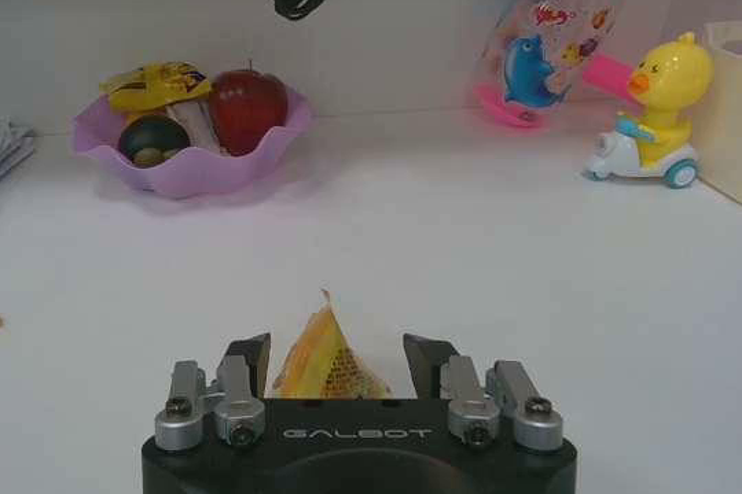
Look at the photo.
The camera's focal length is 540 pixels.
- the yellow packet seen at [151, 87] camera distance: 48.9 cm
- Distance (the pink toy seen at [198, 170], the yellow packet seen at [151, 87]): 11.5 cm
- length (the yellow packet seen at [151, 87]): 8.6 cm
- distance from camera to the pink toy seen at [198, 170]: 43.2 cm
